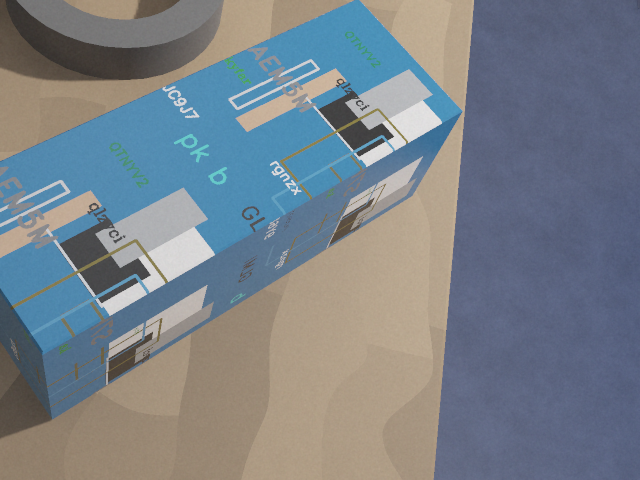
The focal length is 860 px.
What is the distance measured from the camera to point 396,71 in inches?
14.71

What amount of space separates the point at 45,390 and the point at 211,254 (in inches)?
3.12

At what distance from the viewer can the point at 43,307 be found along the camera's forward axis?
28.7 cm

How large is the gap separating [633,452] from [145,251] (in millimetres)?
1332

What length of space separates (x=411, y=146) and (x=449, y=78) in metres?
0.129

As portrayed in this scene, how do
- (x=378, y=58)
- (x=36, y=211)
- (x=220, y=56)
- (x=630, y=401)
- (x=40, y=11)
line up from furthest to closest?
(x=630, y=401)
(x=220, y=56)
(x=40, y=11)
(x=378, y=58)
(x=36, y=211)

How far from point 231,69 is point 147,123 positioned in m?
0.045

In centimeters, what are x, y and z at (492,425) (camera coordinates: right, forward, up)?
(28.4, 141.2, -30.6)

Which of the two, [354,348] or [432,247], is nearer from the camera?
[354,348]

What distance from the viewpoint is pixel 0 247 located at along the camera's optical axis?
0.965 ft

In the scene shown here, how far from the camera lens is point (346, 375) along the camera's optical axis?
37.8 centimetres

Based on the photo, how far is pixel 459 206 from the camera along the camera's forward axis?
1.613 metres

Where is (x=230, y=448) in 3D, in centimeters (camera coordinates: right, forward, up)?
(-3.7, 35.1, -8.5)

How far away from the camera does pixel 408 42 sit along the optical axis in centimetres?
48.4

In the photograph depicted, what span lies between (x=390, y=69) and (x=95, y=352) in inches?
6.79

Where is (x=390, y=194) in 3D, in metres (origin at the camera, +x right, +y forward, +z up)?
(0.033, 0.403, 0.021)

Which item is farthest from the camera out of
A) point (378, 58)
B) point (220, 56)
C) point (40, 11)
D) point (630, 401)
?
point (630, 401)

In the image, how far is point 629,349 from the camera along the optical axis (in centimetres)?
154.3

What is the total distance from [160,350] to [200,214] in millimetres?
75

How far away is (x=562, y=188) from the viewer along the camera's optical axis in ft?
5.547

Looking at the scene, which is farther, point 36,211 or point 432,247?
point 432,247

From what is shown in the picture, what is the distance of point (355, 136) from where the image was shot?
351mm

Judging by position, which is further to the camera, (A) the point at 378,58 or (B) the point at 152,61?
(B) the point at 152,61
